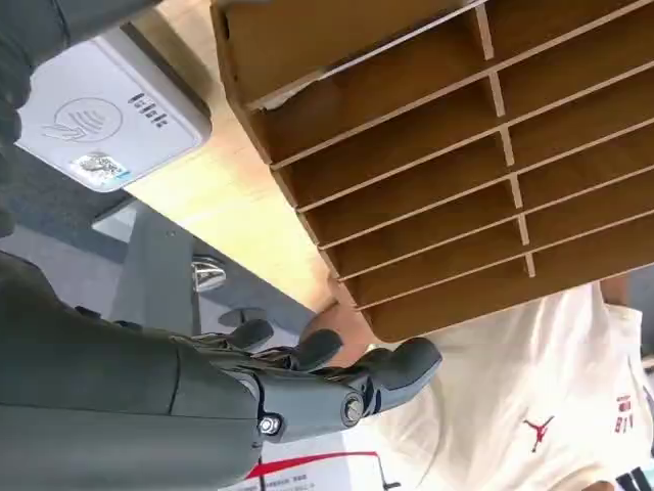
camera range to the spot at pixel (77, 107) = 8in.
greater camera distance (the spot at pixel (253, 201), the spot at pixel (599, 164)) = The spot at pixel (253, 201).
est. distance the spot at pixel (253, 201) to the spot at pixel (599, 164) = 9in.
depth reading for the spot at pixel (522, 198) = 9in.
